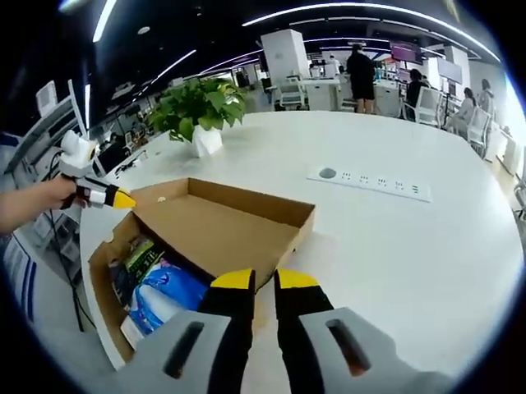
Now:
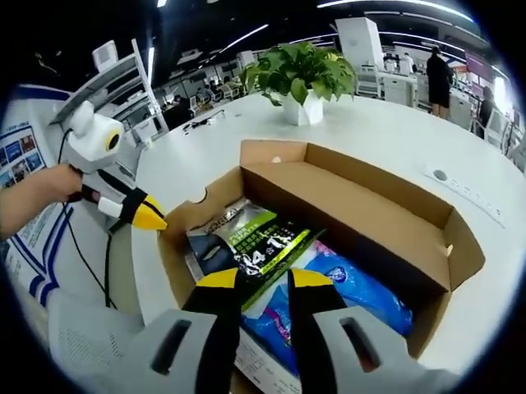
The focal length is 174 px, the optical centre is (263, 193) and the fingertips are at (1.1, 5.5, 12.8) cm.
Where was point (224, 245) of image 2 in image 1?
[125, 269]
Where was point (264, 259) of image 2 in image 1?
[141, 274]
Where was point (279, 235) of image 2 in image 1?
[150, 257]
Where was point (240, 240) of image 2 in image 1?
[132, 264]
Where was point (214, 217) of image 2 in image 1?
[124, 251]
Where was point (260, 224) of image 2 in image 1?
[143, 251]
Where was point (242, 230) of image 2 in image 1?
[134, 257]
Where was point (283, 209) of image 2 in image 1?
[155, 239]
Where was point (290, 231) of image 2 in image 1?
[156, 253]
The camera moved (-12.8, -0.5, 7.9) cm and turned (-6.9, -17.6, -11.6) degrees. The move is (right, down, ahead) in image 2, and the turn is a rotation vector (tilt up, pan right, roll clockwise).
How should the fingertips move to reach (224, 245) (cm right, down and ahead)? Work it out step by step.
Same point in image 1: (125, 269)
Lens distortion: too large to triangulate
Depth ≈ 19.0 cm
Right of the camera ≈ -4.4 cm
Down from the camera ≈ 6.0 cm
From the fingertips = (right, down, depth) − fingertips = (-4.4, 6.0, 19.0) − (1.1, 5.5, 12.8) = (-5.5, 0.5, 6.2) cm
Is that point where the fingertips would close? no
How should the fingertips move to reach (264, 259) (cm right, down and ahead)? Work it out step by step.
Same point in image 1: (141, 274)
Lens distortion: too large to triangulate
Depth ≈ 16.0 cm
Right of the camera ≈ 0.1 cm
Down from the camera ≈ 6.4 cm
From the fingertips = (right, down, depth) − fingertips = (0.1, 6.4, 16.0) − (1.1, 5.5, 12.8) = (-1.0, 0.9, 3.2) cm
Is that point where the fingertips would close? no
